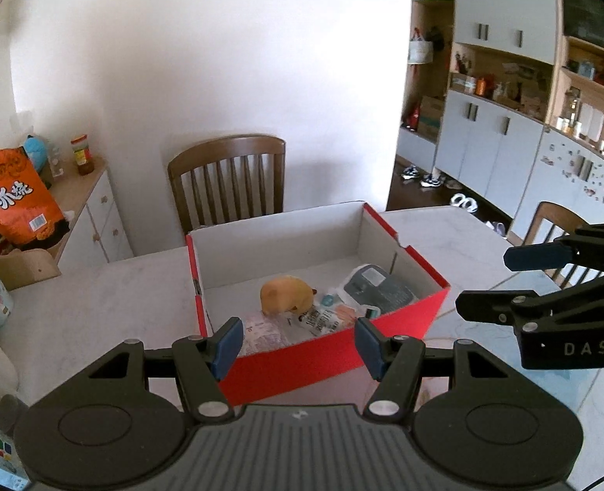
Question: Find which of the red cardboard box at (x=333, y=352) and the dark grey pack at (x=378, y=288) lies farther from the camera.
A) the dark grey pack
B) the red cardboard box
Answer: A) the dark grey pack

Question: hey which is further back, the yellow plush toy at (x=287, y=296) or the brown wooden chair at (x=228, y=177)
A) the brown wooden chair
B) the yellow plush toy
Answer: A) the brown wooden chair

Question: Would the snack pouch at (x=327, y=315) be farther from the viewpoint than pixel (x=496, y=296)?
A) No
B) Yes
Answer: B) Yes

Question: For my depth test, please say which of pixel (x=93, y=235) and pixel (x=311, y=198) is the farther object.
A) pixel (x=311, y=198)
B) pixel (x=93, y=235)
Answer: A) pixel (x=311, y=198)

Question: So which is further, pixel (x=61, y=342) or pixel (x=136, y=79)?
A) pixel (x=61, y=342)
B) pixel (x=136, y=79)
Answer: B) pixel (x=136, y=79)

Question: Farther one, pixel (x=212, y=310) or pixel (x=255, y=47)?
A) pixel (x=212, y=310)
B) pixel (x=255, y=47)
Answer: B) pixel (x=255, y=47)

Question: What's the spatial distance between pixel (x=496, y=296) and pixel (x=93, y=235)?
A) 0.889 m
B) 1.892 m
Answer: A) 0.889 m

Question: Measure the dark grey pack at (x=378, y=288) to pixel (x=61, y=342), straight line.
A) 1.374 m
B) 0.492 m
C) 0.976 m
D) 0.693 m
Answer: B) 0.492 m

